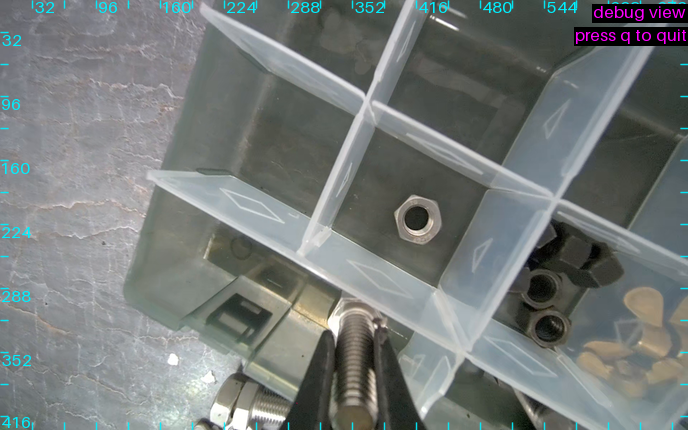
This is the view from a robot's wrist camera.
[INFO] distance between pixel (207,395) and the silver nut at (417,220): 19.7 cm
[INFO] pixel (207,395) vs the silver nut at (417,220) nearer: the silver nut at (417,220)
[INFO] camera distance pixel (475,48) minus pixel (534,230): 4.4 cm
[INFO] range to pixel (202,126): 11.8 cm
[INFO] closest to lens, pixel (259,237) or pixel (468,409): pixel (259,237)
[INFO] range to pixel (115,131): 16.7 cm
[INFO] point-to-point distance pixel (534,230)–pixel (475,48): 9.7 cm
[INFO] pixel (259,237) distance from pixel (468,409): 16.6 cm
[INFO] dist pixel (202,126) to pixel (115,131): 10.4 cm
